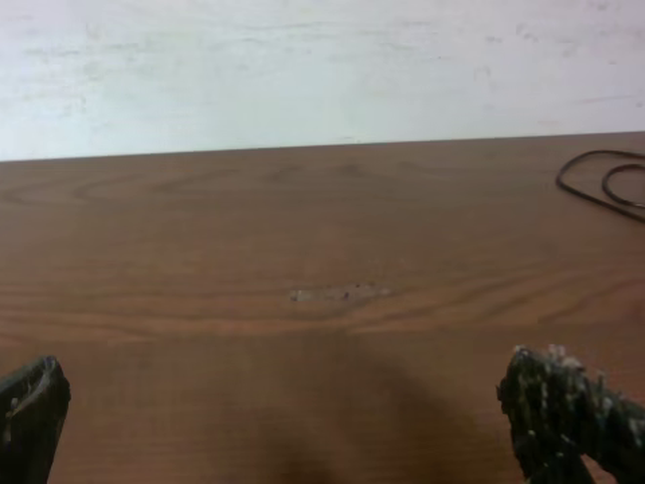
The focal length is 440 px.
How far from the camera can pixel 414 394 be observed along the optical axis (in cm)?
28.7

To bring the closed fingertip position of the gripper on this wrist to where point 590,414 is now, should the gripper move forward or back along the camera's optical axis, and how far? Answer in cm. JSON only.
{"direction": "back", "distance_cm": 2.1}

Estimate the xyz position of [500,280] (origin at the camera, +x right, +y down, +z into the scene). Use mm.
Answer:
(148, 32, 383)

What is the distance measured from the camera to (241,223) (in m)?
0.447

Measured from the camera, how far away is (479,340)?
32.7 cm

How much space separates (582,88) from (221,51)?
1.551 feet

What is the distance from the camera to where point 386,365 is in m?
0.305

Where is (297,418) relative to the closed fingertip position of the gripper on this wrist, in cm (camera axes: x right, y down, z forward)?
(-0.5, 7.5, 17.5)

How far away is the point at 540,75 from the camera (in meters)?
0.591

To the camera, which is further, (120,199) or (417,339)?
(120,199)

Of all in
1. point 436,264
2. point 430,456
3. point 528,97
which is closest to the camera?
point 430,456

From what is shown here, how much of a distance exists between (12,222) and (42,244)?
6.9 centimetres

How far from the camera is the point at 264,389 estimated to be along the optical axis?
0.936 feet

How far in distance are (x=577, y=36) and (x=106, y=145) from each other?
0.622 metres

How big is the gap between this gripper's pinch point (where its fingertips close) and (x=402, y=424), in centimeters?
20.0

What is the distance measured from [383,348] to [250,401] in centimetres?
10.1

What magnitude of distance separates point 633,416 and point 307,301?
291mm

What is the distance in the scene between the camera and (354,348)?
0.317 meters

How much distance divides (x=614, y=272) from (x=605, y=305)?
51mm

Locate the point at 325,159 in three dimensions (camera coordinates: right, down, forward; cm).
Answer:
(0.3, -10.8, 57.4)

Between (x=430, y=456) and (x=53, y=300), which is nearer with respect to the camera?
(x=430, y=456)

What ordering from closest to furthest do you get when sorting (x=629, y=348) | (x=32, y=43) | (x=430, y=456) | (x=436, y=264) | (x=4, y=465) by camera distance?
(x=4, y=465), (x=430, y=456), (x=629, y=348), (x=436, y=264), (x=32, y=43)

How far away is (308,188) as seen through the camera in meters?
0.508

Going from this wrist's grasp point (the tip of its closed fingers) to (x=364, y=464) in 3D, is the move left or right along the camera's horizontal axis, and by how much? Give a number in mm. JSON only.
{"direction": "right", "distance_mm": 34}

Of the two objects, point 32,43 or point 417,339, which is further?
point 32,43

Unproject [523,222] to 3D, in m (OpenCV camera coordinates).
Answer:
(0.199, -0.019, 0.457)

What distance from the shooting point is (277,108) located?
57.4 centimetres
